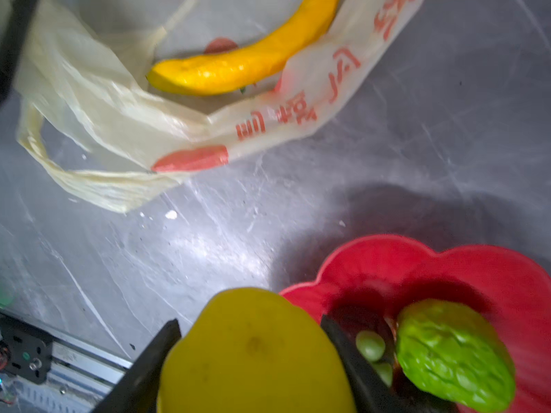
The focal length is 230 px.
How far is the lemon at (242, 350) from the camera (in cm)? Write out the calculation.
Actual span ≈ 5.1 cm
Opposite edges: (170, 350), (336, 350)
Span in the image = 336 − 170 = 166 px
Depth = focal length × actual span ÷ span in the image = 230 × 5.1 ÷ 166 = 7.1 cm
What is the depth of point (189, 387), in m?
0.06
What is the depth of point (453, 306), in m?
0.18
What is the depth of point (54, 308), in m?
0.31
